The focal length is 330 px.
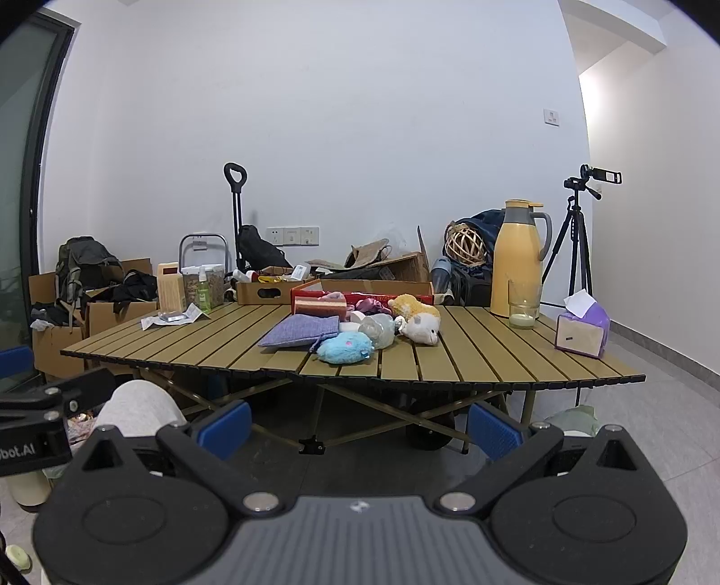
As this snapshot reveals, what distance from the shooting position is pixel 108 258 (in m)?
1.411

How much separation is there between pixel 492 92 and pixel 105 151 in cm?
226.8

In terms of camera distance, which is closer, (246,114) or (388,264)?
(388,264)

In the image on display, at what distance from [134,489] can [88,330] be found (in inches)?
57.66

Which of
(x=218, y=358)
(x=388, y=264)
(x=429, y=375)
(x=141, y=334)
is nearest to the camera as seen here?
(x=429, y=375)

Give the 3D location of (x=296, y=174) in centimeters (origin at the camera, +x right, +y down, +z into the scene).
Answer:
(-30.7, -71.5, 145.4)

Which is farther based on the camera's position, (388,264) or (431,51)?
(431,51)

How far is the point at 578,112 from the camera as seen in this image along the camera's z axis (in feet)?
4.048

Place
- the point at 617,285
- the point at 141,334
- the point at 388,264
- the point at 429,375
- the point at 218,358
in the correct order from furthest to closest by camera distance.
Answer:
the point at 617,285
the point at 388,264
the point at 141,334
the point at 218,358
the point at 429,375

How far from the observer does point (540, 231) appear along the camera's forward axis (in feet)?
4.686

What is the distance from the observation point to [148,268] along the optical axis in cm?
158.3

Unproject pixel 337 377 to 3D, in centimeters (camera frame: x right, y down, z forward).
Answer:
(-3.5, 7.5, 47.5)

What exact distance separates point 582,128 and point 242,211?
1.837 m

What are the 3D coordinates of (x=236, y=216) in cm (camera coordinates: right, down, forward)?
(-51.7, -45.1, 127.4)

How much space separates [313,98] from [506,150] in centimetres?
96.8

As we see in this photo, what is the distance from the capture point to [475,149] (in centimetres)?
136.0

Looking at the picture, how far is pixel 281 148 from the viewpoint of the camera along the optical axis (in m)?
1.423

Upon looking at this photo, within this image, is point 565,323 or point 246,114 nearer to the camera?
point 565,323

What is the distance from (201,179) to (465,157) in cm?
132.2

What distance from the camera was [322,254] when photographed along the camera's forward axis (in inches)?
60.74

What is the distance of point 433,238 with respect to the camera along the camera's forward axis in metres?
1.481

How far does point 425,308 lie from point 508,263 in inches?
12.45

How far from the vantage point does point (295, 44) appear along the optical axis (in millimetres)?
1260
